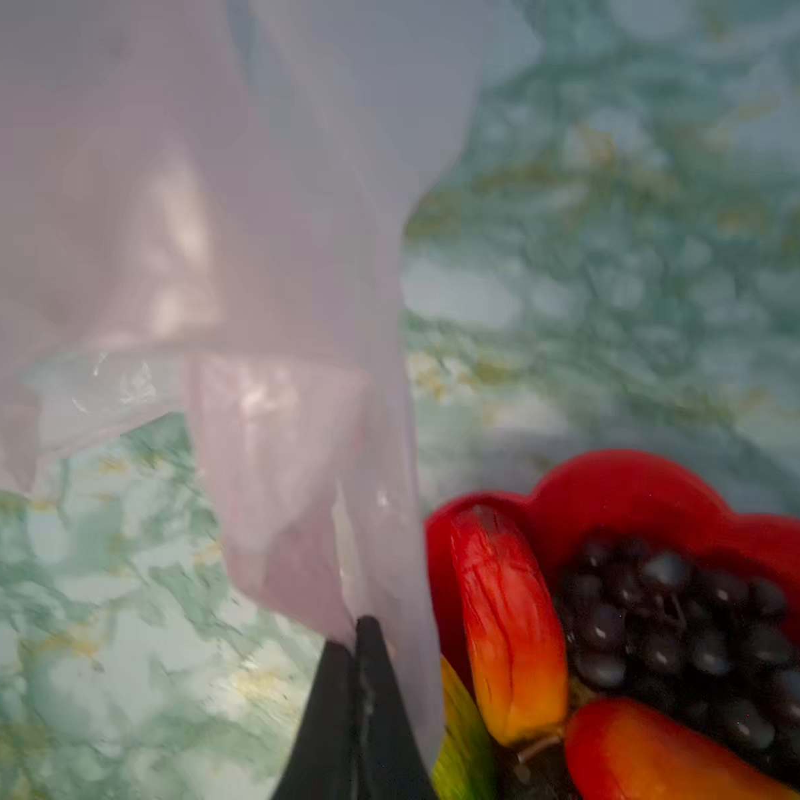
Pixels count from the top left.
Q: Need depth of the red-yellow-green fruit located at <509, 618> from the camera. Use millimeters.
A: 204
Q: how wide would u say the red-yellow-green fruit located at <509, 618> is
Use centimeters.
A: 4.1
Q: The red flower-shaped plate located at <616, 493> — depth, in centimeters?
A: 22.8
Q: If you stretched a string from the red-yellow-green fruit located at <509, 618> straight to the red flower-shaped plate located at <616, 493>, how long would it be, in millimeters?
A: 83
